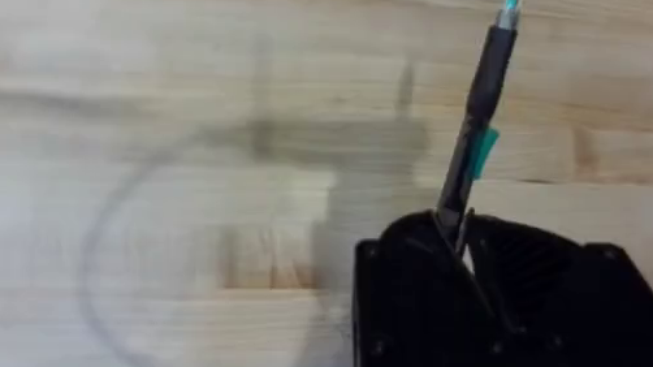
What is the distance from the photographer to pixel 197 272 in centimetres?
36.2

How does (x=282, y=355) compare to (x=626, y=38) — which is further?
(x=626, y=38)

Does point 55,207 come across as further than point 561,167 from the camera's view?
No

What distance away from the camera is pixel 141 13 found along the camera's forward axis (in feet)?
1.179

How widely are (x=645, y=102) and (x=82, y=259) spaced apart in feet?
1.540

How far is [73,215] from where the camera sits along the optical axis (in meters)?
0.355

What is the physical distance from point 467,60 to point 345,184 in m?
0.142

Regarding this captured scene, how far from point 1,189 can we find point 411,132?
1.004ft

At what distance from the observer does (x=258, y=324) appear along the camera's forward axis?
0.365 meters

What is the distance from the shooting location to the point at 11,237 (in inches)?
13.83

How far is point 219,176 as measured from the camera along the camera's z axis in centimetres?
36.4

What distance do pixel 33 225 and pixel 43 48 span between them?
0.129 metres

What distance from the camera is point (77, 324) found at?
1.162 ft

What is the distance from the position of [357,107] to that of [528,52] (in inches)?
5.93

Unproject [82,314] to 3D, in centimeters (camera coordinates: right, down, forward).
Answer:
(-17.8, 9.6, 35.5)

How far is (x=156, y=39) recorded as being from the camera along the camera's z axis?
1.182 ft

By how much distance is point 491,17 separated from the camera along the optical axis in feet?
1.253

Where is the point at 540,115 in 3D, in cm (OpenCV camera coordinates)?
(17.7, -5.6, 38.5)

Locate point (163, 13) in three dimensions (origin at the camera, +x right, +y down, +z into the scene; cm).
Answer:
(-12.2, -12.7, 36.0)
